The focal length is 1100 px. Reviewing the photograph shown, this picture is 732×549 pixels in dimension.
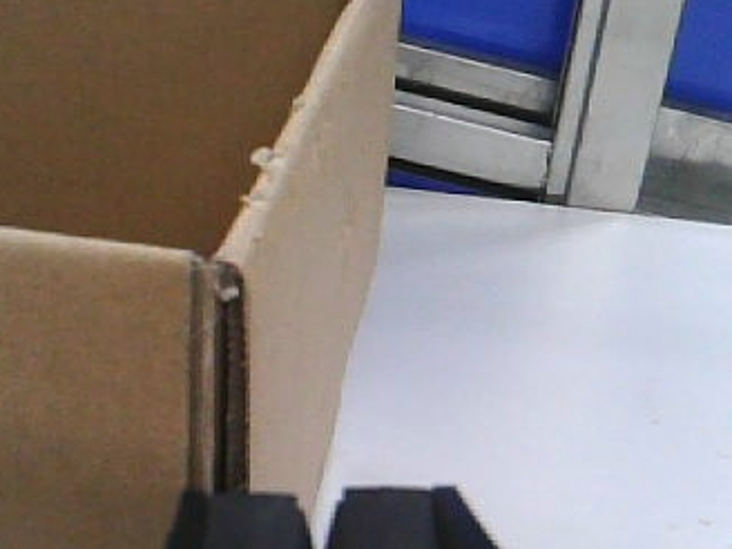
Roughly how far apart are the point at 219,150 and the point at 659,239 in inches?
15.63

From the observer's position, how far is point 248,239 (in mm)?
196

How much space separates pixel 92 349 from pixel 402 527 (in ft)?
0.345

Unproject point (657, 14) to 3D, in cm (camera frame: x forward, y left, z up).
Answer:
(73.1, -18.9, 17.0)

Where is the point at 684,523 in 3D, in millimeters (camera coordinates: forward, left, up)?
(527, -148, -116)

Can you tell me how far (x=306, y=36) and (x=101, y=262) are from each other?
0.862 ft

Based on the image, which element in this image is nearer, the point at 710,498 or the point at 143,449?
the point at 143,449

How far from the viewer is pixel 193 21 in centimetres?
43.1

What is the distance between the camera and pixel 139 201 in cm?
47.6

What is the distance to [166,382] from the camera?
19.3 centimetres

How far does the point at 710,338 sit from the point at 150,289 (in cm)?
53.4

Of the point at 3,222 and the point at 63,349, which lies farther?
the point at 3,222

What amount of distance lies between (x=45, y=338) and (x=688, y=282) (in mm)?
585

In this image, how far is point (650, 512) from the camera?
20.91 inches

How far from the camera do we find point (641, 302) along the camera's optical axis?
688 millimetres

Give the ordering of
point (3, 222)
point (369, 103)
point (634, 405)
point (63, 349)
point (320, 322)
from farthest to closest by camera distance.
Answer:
point (634, 405)
point (3, 222)
point (369, 103)
point (320, 322)
point (63, 349)

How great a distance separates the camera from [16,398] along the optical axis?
0.196 meters

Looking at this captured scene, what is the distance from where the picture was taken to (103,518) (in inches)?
8.14

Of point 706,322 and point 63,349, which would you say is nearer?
point 63,349

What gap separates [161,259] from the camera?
0.184 m

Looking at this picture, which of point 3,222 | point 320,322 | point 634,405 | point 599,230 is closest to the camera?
point 320,322

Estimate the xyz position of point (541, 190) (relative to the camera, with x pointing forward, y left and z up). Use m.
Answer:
(0.794, -0.124, 0.060)

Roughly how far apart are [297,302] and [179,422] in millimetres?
68
